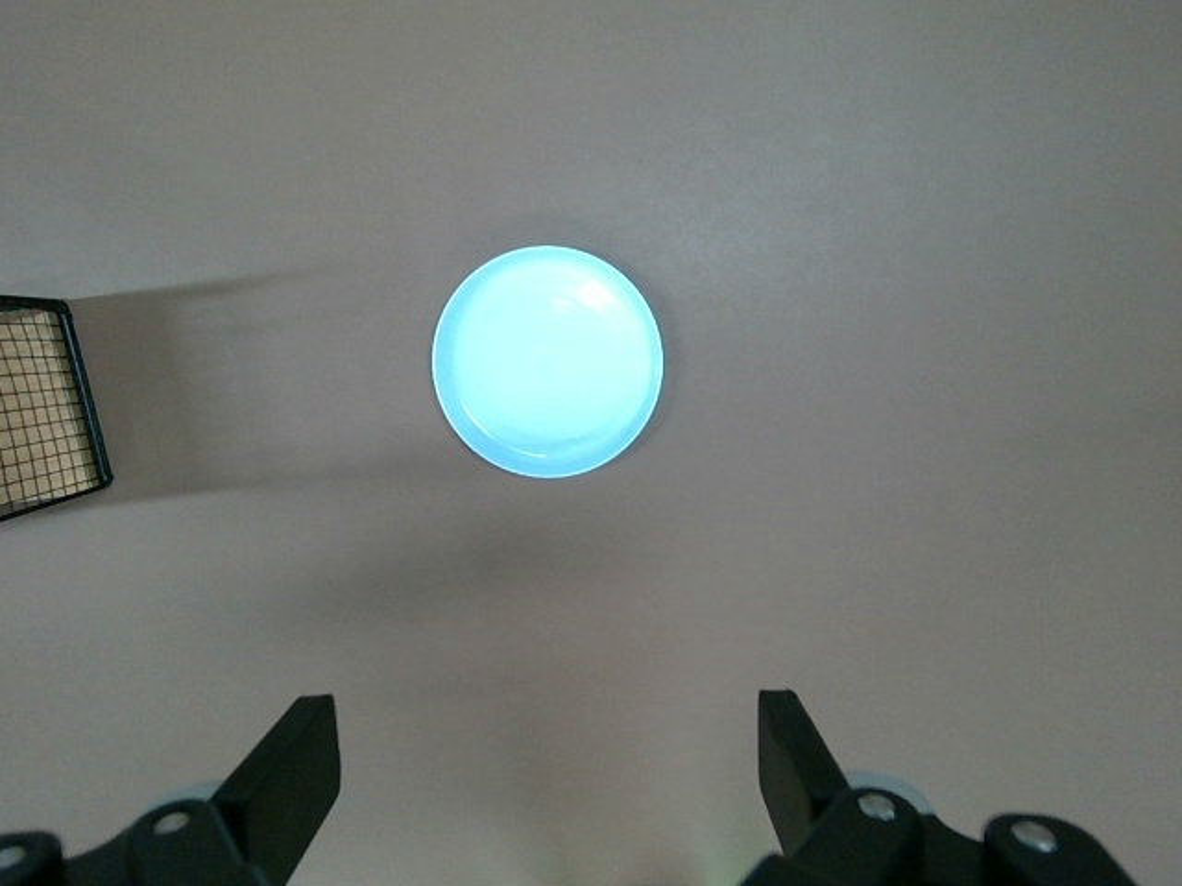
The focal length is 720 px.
From the look of it, the pale blue plate is 58.8 cm from the camera.
The estimated width of the pale blue plate is 18.7 cm.
